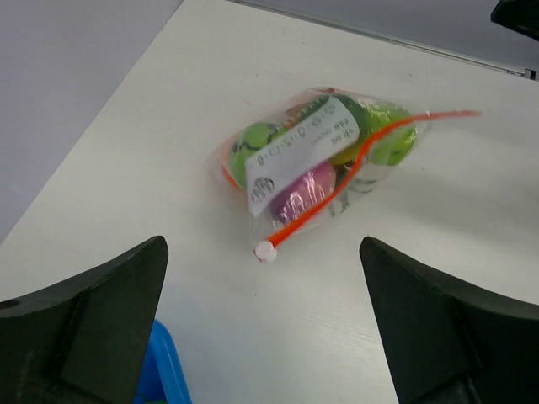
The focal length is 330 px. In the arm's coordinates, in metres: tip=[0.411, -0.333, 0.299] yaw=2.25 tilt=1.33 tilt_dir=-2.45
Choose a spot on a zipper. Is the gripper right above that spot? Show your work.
Zipper: pixel (354, 168)
Where the gripper would land: (273, 324)
Error right in the image ≈ 0.082 m
Error up in the image ≈ 0.135 m
Image right, in the arm's axes = (cos(yaw), sin(yaw)) = (cos(2.25), sin(2.25)) = (-0.628, 0.778)
Image up, in the arm's axes = (-sin(yaw), cos(yaw)) = (-0.778, -0.628)
Move = error right * image right + error up * image up = 0.082 * (-0.628, 0.778) + 0.135 * (-0.778, -0.628) = (-0.157, -0.021) m
New position = tip + move = (0.411, -0.333) + (-0.157, -0.021) = (0.254, -0.354) m
Length of the move = sqrt((-0.157)^2 + (-0.021)^2) = 0.158 m
Lined up (within 0.02 m)? 0.158 >= 0.02, so no
